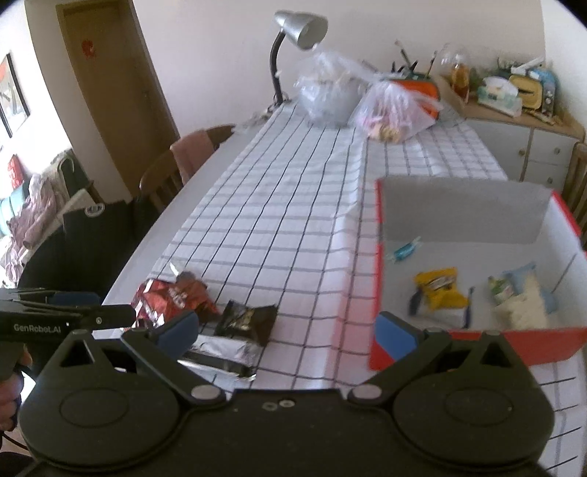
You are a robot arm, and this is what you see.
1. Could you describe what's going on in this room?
A black gripper reaches over a long table with a checked cloth, where several small wrapped packs lie in a cluster beside an open bin holding more of them. Plastic bags and a desk lamp are at the far end, with a cluttered counter and a wooden door in the background.
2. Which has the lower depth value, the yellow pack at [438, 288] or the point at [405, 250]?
The yellow pack is in front.
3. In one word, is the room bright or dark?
Bright
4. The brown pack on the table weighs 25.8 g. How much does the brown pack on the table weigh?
25.8 g
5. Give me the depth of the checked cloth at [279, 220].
I'd say 18.9 inches.
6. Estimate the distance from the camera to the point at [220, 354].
11.6 inches.
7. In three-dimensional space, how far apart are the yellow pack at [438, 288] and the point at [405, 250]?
About 3.7 inches apart.
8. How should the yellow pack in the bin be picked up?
Grip it gently from above so that its wrapper and contents aren't crushed.
